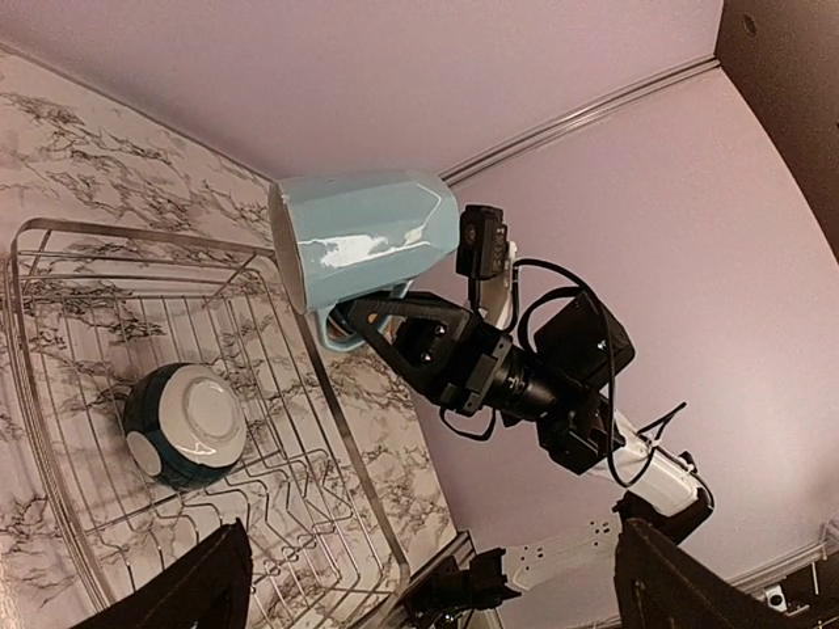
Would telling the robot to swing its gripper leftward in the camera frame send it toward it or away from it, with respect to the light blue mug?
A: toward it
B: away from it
A: toward it
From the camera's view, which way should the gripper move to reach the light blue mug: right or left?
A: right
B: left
B: left
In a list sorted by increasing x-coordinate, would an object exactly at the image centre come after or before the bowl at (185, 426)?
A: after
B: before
A: after
